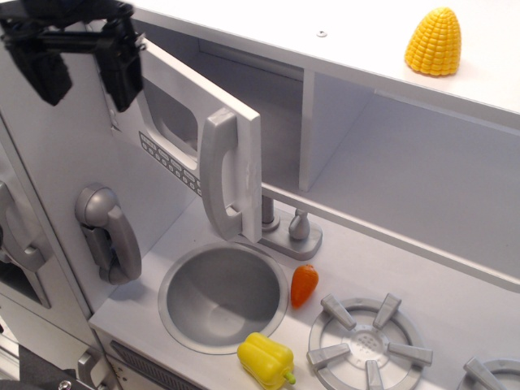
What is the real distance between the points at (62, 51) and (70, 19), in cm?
3.4
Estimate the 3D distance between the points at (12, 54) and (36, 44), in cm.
1.6
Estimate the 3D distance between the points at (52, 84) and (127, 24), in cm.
8.7
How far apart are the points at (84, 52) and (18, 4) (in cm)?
4.9
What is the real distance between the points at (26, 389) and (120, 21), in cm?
20.7
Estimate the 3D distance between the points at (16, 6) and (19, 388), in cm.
22.2
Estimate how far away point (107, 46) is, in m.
0.29
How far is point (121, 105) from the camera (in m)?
0.32
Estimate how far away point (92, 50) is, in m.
0.29
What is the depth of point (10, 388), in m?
0.26
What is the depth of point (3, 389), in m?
0.26
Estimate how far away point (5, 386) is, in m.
0.26
